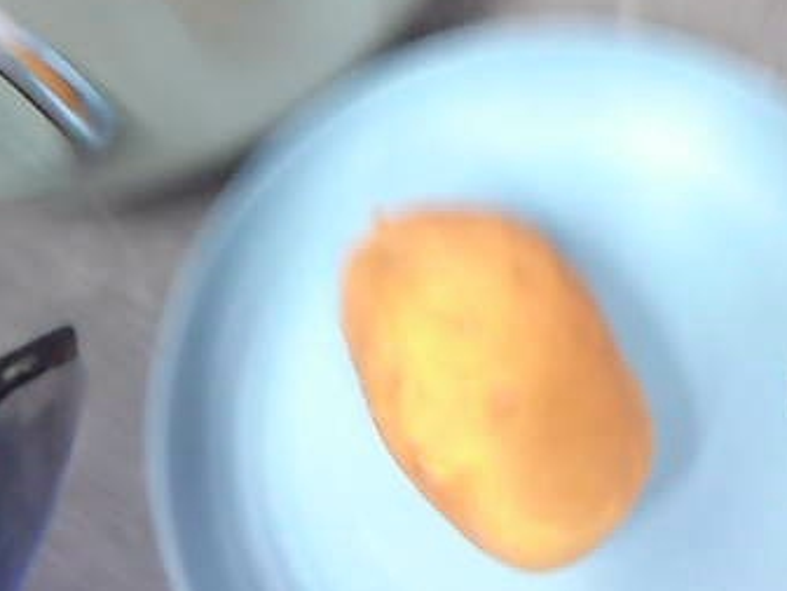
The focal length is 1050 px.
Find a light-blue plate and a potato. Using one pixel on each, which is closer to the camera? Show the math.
Light-blue plate: pixel (720, 212), depth: about 29.6 cm
Potato: pixel (507, 399), depth: about 22.7 cm
Comparison: 22.7 < 29.6
Closer: potato
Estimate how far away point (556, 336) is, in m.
0.23
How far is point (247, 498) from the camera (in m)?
0.28
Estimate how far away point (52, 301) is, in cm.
31.9
